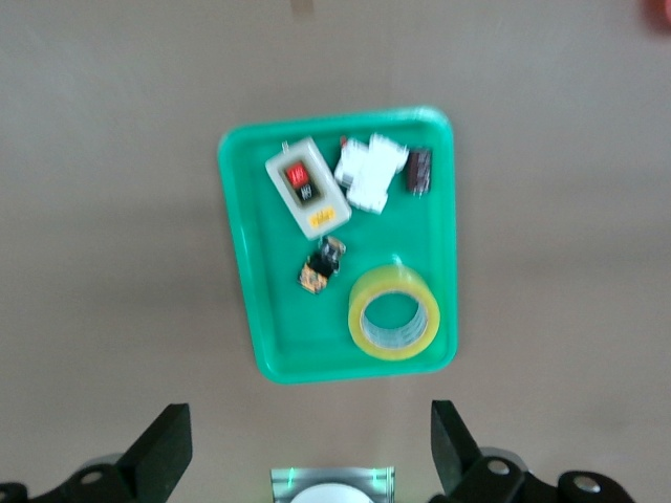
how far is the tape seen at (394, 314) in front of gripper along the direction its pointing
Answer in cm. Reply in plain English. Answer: Moving straight along its axis, the tool tip reaches the level of the tape seen at (394, 314) after 37.5 cm.
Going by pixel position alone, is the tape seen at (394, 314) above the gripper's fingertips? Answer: Yes.
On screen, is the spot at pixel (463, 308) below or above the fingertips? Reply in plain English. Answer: The spot at pixel (463, 308) appears above the fingertips in the 2D image.
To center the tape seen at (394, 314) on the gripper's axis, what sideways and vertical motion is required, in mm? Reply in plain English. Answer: In the tool frame, pointing the fingers straight at the tape seen at (394, 314) calls for a shift of 84 mm right and 49 mm down.
